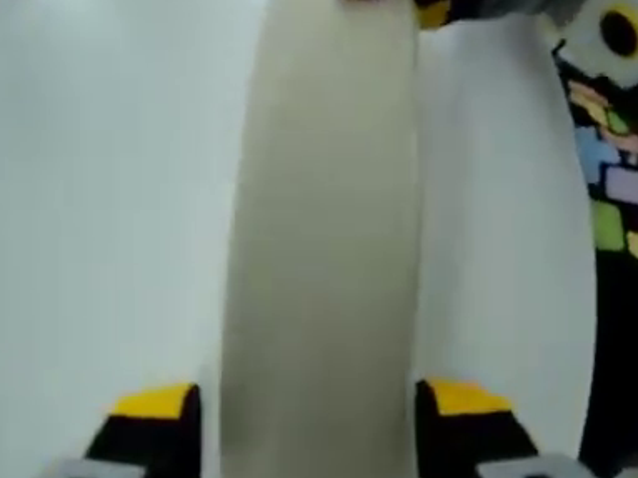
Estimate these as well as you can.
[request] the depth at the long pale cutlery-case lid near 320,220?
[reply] 0.099 metres.
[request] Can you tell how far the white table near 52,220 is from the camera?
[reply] 0.146 metres.
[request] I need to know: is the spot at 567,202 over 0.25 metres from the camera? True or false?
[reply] False.
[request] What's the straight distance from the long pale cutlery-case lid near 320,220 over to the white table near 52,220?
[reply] 0.150 metres.
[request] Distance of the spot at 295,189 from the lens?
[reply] 0.104 metres.
